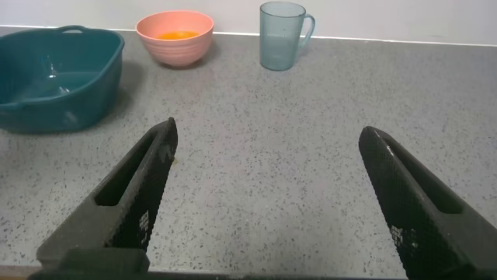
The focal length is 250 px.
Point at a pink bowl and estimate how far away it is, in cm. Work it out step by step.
Position in the image: (176, 53)
Edge pixels: (140, 38), (211, 38)
Apparent size = 211 - 140 = 71 px
Real size: about 12.6 cm
Depth = focal length * real size / apparent size = 250 * 12.6 / 71 = 44.4 cm
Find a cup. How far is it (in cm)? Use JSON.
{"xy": [276, 26], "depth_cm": 44.7}
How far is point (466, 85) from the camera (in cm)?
49.5
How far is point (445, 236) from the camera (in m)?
0.068
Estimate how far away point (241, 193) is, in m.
0.307
